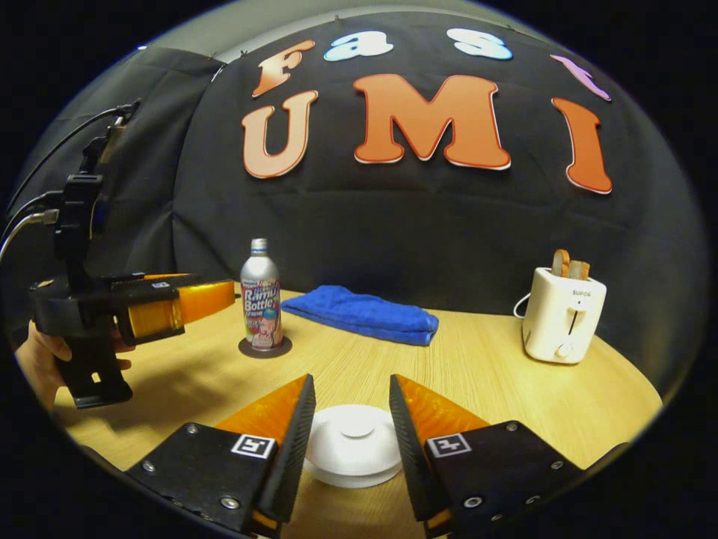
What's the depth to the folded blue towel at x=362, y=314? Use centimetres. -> 50.4
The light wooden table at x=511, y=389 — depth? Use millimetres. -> 253
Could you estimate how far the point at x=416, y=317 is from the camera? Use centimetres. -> 48.4
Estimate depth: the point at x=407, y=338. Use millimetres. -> 426
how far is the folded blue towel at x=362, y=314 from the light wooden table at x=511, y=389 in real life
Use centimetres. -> 34.1
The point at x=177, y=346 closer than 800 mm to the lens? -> yep
